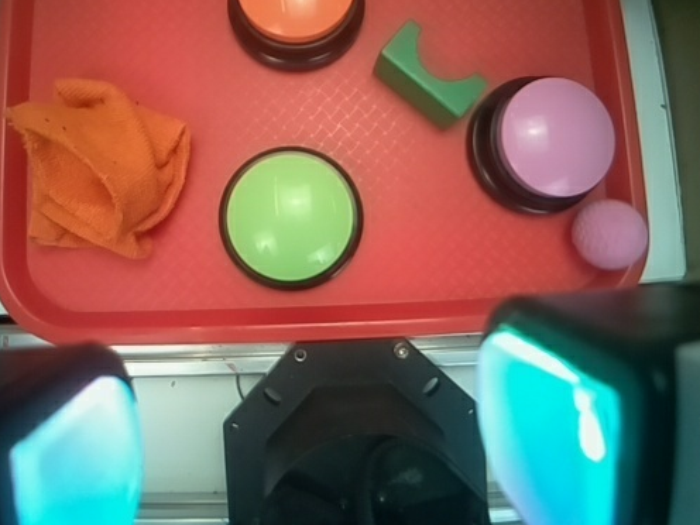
**Does a 5.6 cm opening suffice to grasp the green button at (291, 212) across its width? Return a boolean.**
False

**What's the range from the camera to the green button at (291, 212)? Tell me briefly.**
Its depth is about 25.3 cm.

